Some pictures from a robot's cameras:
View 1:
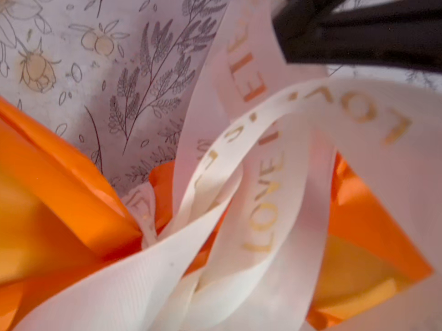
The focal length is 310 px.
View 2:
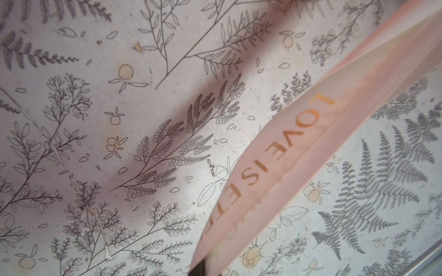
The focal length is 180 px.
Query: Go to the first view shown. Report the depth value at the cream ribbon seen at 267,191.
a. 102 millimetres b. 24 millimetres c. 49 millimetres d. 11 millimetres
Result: a
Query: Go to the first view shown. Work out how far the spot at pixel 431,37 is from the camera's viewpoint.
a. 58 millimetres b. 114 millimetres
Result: b
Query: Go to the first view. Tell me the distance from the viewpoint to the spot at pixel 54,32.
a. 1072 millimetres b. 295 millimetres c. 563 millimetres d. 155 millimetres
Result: d
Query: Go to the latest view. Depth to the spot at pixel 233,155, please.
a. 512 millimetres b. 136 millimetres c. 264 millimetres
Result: b
